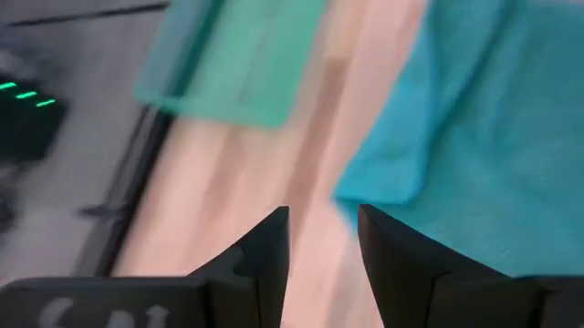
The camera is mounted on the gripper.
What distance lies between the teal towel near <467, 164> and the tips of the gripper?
Roughly 6.9 inches.
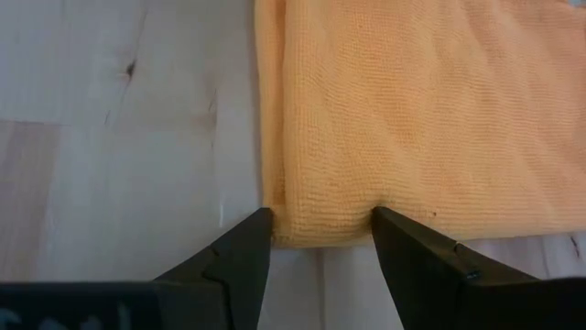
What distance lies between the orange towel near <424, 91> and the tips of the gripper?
Roughly 3.2 inches.
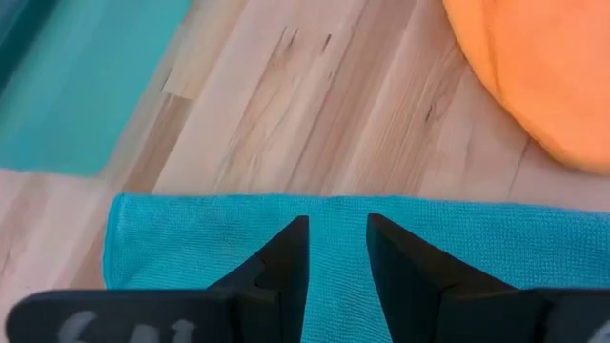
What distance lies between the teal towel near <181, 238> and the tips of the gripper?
Roughly 5.3 inches.
